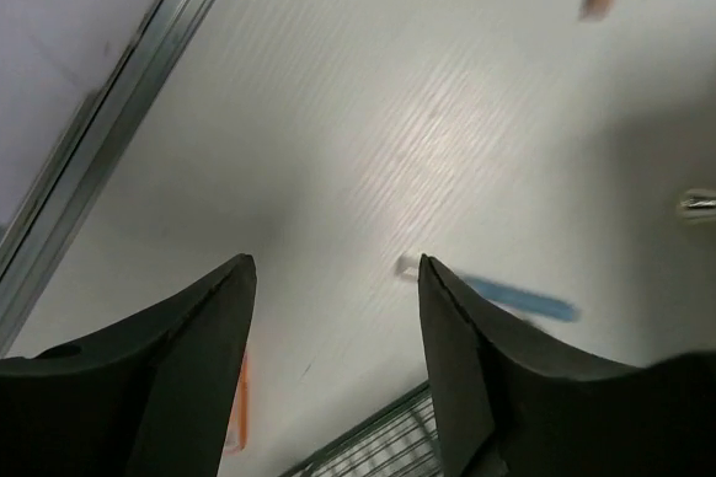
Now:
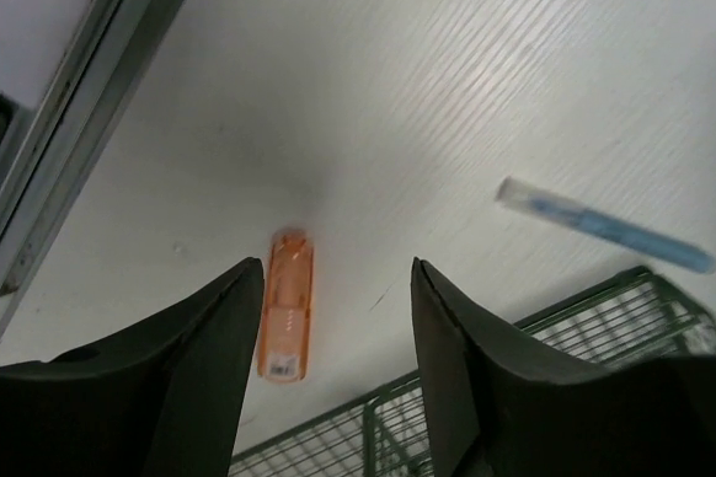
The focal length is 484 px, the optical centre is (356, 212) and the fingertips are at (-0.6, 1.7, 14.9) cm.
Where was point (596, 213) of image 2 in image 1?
[476, 278]
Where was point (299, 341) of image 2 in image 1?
[238, 413]
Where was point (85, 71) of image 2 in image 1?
[51, 192]
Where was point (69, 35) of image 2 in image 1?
[40, 164]
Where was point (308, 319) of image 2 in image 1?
[245, 392]
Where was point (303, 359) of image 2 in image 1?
[242, 430]
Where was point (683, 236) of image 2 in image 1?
[552, 293]
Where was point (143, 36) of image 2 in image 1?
[103, 157]
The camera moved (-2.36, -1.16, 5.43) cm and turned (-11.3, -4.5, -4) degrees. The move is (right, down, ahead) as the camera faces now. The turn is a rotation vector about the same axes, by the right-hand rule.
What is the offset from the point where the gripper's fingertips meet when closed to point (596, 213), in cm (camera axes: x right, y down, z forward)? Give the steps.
In image 1: (476, 278)
Lens distortion: small
Without the rotation = (476, 278) rotated by (11.3, 4.5, 4) degrees = (514, 192)
Disparity in x = 514 - 596 = -82 px
Pixels from centre = 514 - 356 = 158 px
Depth = (focal length · move right - pixels from centre · move ahead) / disparity = (484 · (-2.36) - 158 · 5.43) / (-82) = (-1142.24 - 857.94) / (-82) = -2000.18 / (-82) = 24.4 cm
Right of the camera = (x - centre x) · depth / focal length = (596 - 356) · 24.4 / 484 = 12.1 cm
Down from the camera = (y - centre y) · depth / focal length = (213 - 212) · 24.4 / 484 = 0.1 cm
Offset = (right, down, depth) - fingertips = (12.1, 0.1, 24.4) - (-0.6, 1.7, 14.9) = (12.7, -1.6, 9.5) cm
Between the fingers? no
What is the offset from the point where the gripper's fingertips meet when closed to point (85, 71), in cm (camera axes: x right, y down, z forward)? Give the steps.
In image 1: (51, 192)
Lens distortion: small, but the point shifts too little to triangulate reliably
Estimated depth ≈ 21.4 cm
Right of the camera = (x - centre x) · depth / focal length = (85 - 356) · 21.4 / 484 = -12.0 cm
Down from the camera = (y - centre y) · depth / focal length = (71 - 212) · 21.4 / 484 = -6.2 cm
Offset = (right, down, depth) - fingertips = (-12.0, -6.2, 21.4) - (-0.6, 1.7, 14.9) = (-11.4, -7.9, 6.5) cm
Between the fingers? no
